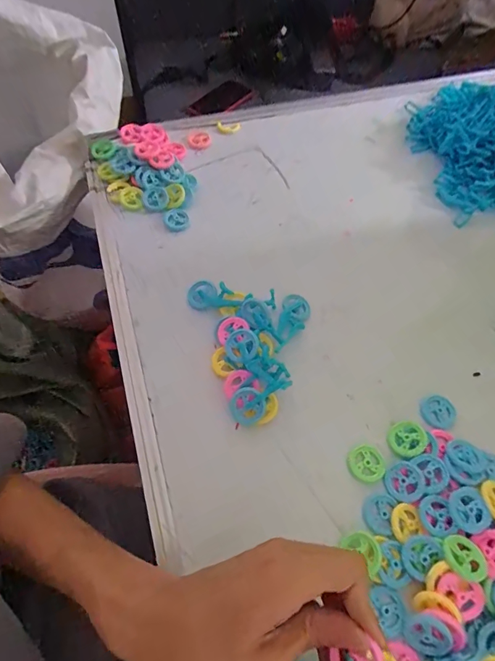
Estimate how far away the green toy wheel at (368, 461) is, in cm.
32.0
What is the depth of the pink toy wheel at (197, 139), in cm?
50.7
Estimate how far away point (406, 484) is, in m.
0.304
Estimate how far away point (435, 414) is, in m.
0.340
